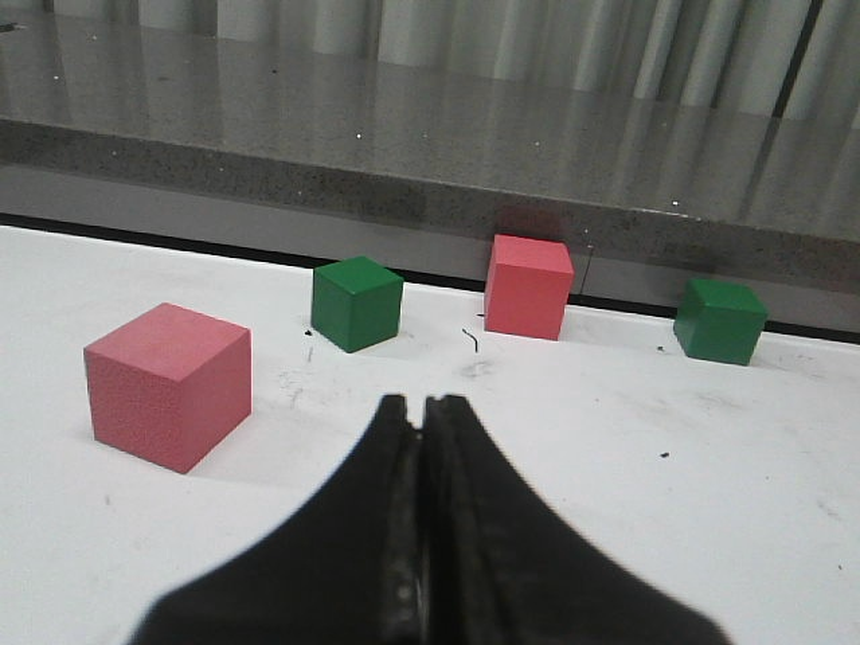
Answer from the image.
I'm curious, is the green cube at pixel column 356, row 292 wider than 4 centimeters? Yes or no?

yes

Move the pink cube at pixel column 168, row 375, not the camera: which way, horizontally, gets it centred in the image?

right

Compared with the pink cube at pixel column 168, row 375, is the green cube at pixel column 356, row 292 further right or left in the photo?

right

